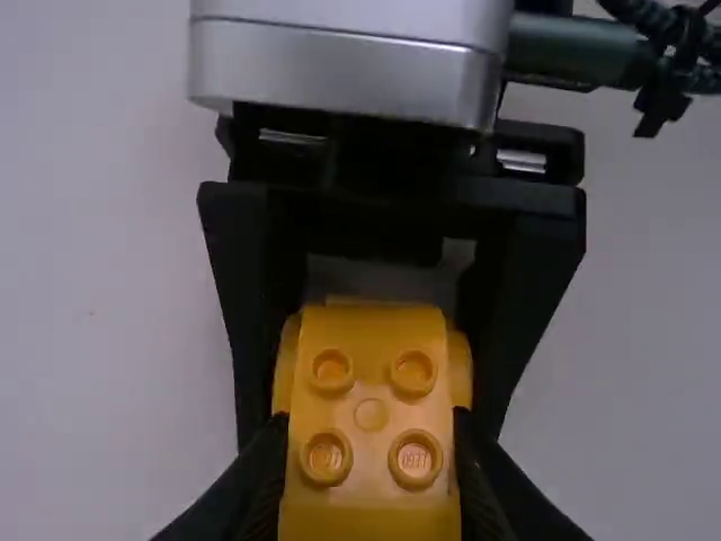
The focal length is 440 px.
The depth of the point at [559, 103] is twenty-six centimetres.
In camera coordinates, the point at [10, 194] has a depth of nineteen centimetres.
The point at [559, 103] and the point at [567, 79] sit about nineteen centimetres from each other.
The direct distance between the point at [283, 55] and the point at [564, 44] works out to six centimetres.
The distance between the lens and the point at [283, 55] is seven centimetres.
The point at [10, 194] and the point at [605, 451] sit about twenty-six centimetres from each other.
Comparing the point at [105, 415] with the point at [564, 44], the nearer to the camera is the point at [564, 44].
